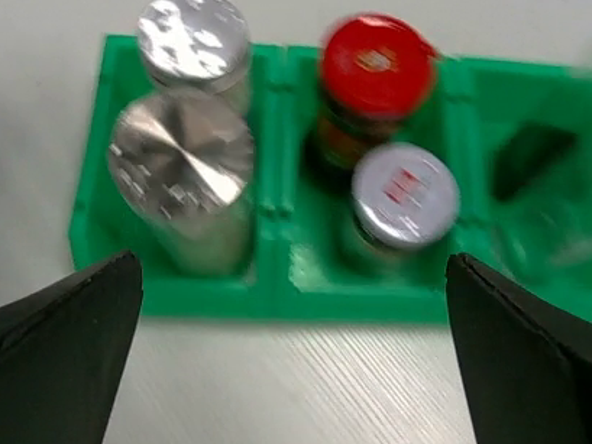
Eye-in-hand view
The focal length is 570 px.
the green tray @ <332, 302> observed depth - 14.3 in
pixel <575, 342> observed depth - 3.4 in
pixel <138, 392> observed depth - 14.9 in
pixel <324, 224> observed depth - 16.4 in
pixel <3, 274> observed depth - 15.6 in
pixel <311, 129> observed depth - 15.0 in
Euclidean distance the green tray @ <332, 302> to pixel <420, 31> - 10.2 in
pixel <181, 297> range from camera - 14.2 in
